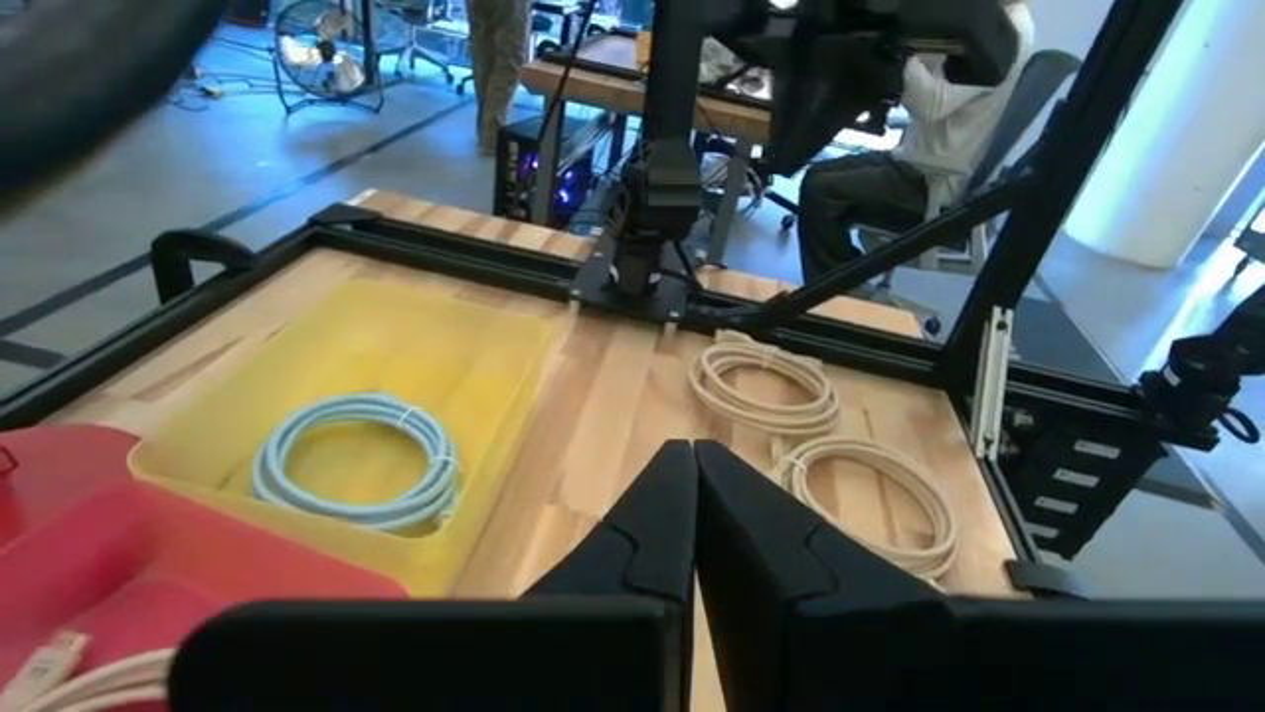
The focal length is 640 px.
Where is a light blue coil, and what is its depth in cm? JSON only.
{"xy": [427, 503], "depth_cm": 42.1}
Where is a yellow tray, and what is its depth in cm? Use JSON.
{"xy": [406, 343], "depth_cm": 59.7}
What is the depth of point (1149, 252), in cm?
377.6
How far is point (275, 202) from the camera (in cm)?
281.4
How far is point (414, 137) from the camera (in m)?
3.830
